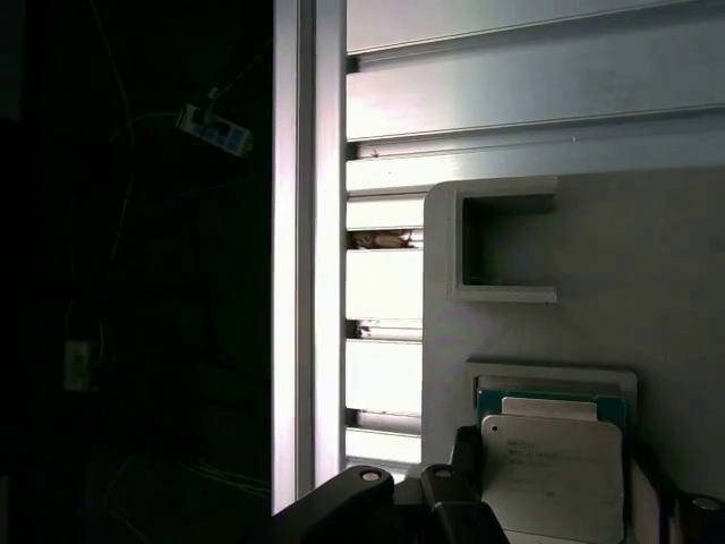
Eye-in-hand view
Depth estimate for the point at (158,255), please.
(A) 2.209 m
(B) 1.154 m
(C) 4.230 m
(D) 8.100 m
(B) 1.154 m

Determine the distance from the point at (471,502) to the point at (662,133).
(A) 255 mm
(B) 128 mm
(B) 128 mm

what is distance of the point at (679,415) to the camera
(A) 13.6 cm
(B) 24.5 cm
(A) 13.6 cm

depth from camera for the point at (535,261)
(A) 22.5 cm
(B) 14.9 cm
(B) 14.9 cm

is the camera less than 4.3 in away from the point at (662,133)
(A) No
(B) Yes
(A) No

